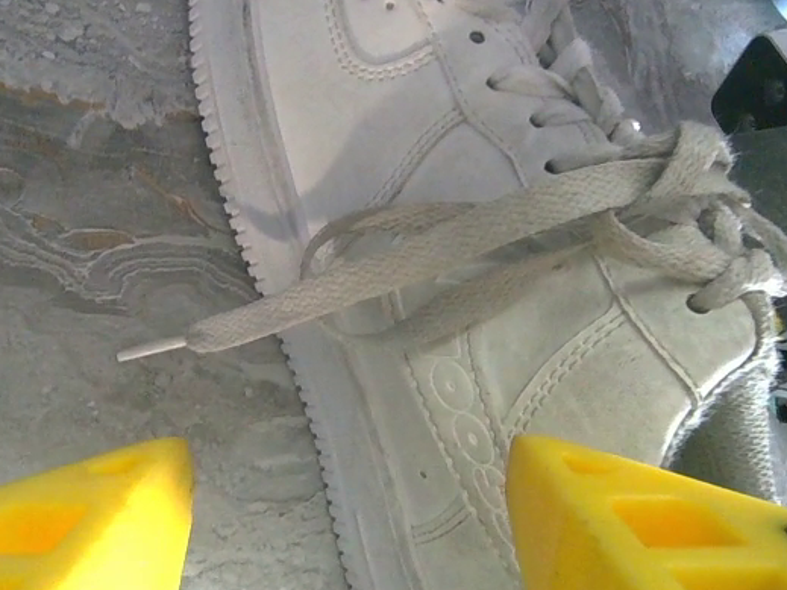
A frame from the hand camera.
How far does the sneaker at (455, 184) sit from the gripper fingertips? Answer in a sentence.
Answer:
I'd put it at 7.0 centimetres.
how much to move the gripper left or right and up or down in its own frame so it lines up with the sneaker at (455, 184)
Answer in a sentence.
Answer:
Move the gripper 2.4 centimetres right and 2.6 centimetres up.
